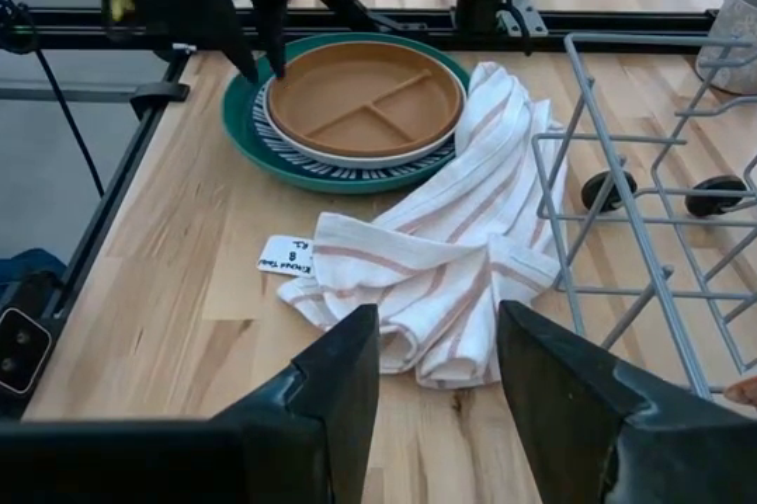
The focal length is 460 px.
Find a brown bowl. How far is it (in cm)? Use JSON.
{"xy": [367, 96], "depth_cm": 45.4}
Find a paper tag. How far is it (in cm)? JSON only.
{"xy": [285, 259], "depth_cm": 36.4}
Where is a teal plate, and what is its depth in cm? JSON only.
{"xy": [306, 174], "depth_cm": 38.4}
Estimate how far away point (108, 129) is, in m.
1.69
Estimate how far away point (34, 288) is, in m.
0.31
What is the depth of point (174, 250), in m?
0.37
